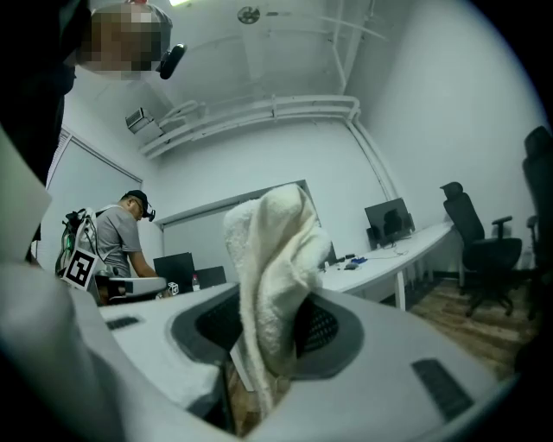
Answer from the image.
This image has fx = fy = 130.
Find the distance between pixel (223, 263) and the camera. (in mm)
1471 mm
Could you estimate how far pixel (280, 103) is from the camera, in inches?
51.6 in
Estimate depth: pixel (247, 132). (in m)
1.743 m
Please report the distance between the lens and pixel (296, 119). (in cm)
175.4 cm
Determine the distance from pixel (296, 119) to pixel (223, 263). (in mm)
2354 mm
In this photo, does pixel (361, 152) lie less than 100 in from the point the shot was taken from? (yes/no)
Yes
